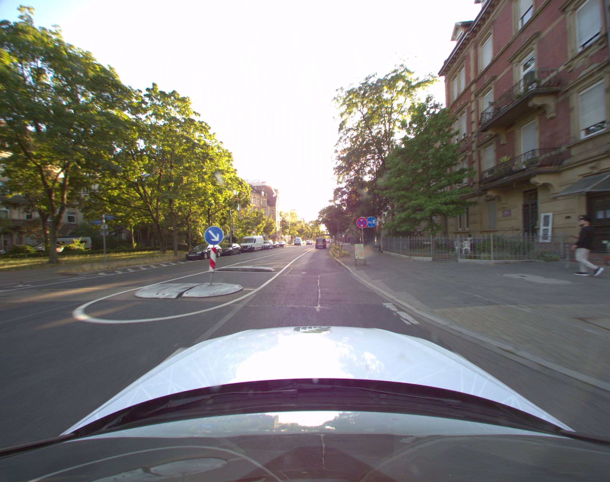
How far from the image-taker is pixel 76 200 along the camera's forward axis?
1818 cm

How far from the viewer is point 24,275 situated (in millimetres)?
12579

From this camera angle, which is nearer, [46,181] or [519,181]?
[519,181]

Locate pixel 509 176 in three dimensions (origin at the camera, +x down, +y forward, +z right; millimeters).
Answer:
(-3306, 12189, 10673)

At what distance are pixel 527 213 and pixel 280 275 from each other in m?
13.8

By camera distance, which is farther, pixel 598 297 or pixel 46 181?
pixel 46 181

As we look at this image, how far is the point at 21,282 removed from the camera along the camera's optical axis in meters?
10.7

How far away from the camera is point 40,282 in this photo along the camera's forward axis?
11.2 m

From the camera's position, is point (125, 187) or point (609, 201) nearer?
point (609, 201)

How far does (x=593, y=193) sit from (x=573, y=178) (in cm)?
99

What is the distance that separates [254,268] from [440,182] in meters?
13.0

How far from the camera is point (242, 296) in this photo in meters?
6.70

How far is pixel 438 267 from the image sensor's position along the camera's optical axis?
10.8 m

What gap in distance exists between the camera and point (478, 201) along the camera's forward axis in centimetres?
1614

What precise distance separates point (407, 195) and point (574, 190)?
25.8 feet

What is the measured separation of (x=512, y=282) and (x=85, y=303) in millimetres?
12270

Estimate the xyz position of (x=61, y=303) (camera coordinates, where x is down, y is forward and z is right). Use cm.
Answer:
(175, 628, -683)

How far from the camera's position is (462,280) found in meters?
7.59

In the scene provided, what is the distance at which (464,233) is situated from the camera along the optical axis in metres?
17.9

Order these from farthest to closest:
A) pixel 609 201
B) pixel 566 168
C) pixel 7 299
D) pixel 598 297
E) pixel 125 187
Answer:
pixel 125 187
pixel 566 168
pixel 609 201
pixel 7 299
pixel 598 297

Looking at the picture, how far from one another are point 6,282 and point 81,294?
7447 millimetres

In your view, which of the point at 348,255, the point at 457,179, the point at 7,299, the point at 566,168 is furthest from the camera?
the point at 348,255

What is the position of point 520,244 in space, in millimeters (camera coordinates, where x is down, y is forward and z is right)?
(231, 11249, 10405)
